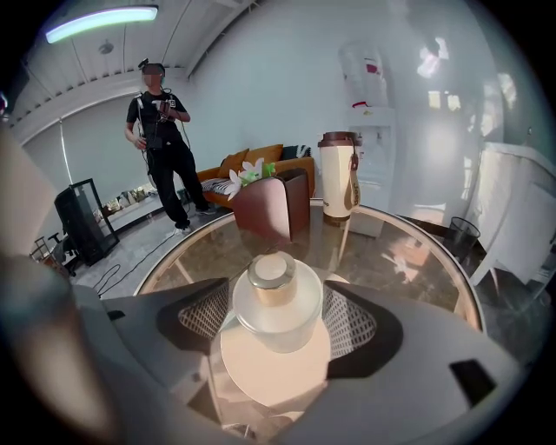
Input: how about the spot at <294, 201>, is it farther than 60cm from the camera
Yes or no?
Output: no
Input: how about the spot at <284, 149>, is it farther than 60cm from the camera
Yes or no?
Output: yes
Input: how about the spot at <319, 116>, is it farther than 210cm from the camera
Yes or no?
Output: no
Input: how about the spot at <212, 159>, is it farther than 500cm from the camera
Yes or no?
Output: no
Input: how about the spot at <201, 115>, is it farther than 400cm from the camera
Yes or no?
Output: no
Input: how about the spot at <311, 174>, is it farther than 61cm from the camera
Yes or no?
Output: yes
